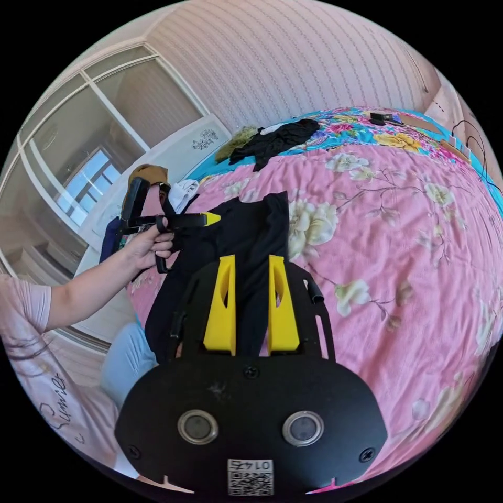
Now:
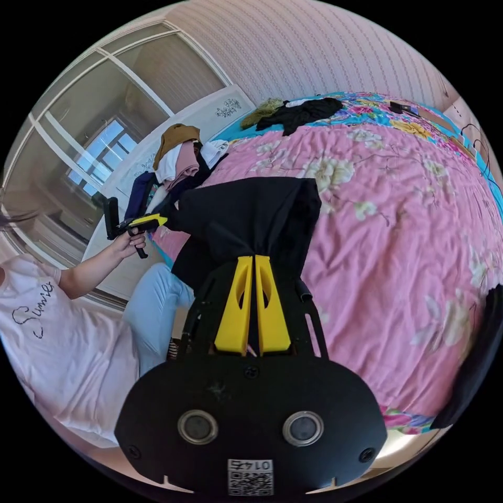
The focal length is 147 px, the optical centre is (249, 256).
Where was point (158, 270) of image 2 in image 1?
[130, 332]
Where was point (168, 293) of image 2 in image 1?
[142, 359]
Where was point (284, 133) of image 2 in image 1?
[255, 168]
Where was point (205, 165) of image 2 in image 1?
[173, 211]
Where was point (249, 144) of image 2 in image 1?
[218, 184]
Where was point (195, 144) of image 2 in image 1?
[161, 187]
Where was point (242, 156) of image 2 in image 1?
[211, 199]
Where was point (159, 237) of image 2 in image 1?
[131, 291]
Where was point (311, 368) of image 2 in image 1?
on the gripper
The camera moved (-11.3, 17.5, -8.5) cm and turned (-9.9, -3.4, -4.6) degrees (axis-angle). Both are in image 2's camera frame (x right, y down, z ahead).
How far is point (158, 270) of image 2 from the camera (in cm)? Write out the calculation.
Same point in image 1: (130, 332)
Lens distortion: too large to triangulate
Estimated depth ~ 79.6 cm
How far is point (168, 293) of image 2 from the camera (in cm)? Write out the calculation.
Same point in image 1: (142, 359)
Lens distortion: too large to triangulate
Estimated depth ~ 73.2 cm
